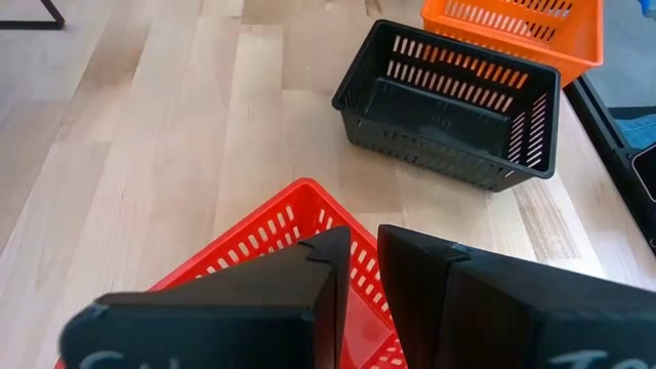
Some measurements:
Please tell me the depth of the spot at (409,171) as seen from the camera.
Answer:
294 mm
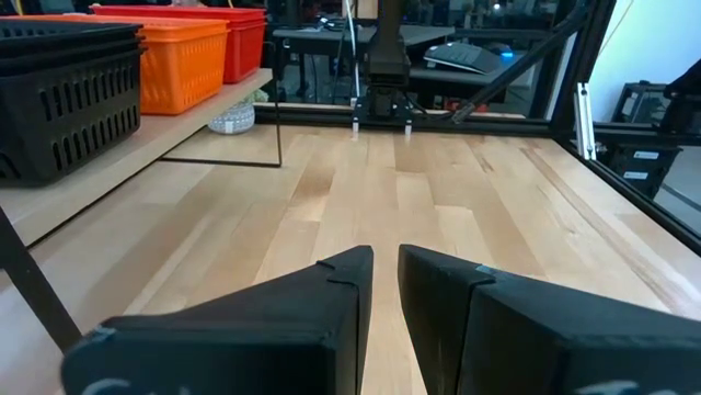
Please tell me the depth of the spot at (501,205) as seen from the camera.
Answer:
514 mm
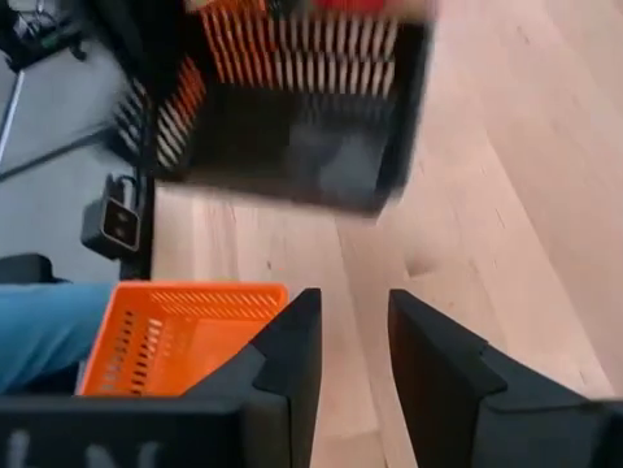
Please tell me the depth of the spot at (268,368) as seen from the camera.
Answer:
63 mm
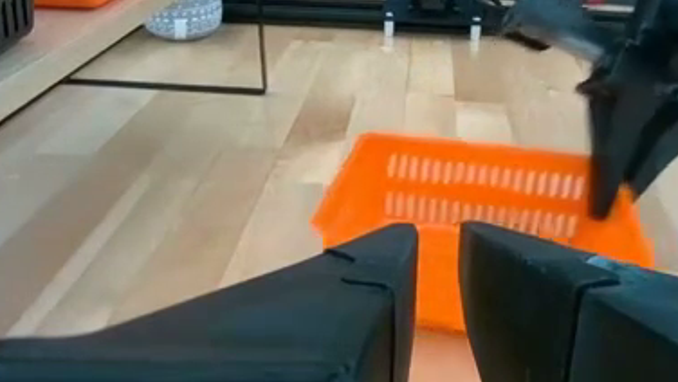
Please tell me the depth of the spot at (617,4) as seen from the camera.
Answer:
861 mm
